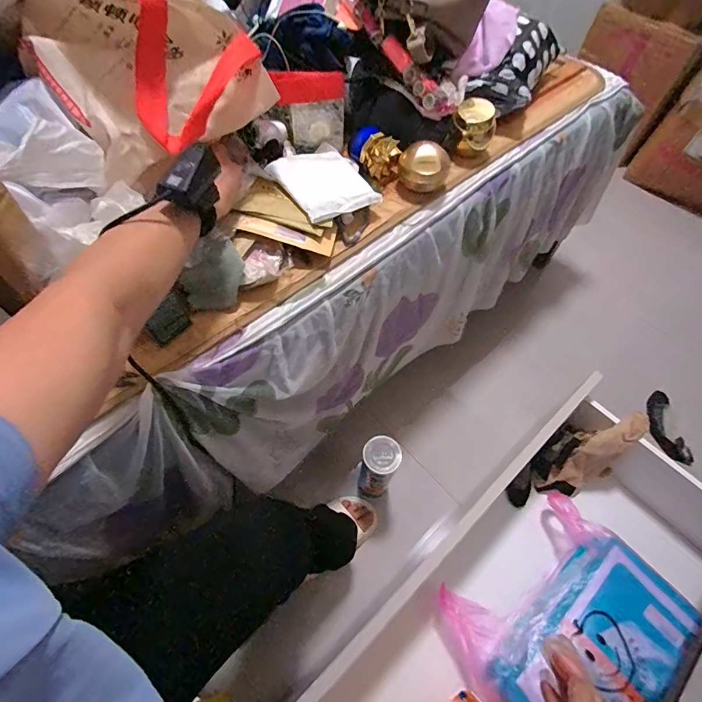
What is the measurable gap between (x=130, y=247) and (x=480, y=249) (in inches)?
22.42

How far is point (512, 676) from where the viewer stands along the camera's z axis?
0.578m

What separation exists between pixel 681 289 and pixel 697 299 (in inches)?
2.65

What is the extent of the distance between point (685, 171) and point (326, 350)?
1.424 m

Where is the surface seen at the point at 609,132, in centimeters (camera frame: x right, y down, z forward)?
(52.3, -44.2, 79.3)

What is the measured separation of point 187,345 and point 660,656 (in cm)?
80.5

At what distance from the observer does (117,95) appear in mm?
423

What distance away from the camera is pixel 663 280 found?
1359 millimetres

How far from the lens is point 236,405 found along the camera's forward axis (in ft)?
1.606

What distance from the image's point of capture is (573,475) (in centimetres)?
77.1

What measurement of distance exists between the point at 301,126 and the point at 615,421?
2.448 ft

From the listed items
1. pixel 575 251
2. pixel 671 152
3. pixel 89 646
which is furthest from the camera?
pixel 575 251

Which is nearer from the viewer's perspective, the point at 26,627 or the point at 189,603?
the point at 26,627

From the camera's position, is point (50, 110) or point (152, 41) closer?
point (152, 41)

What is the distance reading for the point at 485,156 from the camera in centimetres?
64.6

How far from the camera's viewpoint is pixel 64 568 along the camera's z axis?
432 mm

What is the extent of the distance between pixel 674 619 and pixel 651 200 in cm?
135.3

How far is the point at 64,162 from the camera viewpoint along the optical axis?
0.404 meters

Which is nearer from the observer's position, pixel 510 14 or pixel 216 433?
pixel 216 433

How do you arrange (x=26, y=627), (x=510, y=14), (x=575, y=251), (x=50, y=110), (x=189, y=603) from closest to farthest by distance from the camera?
(x=26, y=627), (x=50, y=110), (x=189, y=603), (x=510, y=14), (x=575, y=251)

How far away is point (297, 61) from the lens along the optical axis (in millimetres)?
570

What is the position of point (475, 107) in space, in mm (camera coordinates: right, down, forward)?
(193, -376, 605)

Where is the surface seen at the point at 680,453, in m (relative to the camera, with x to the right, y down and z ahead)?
(0.722, 0.225, 0.861)
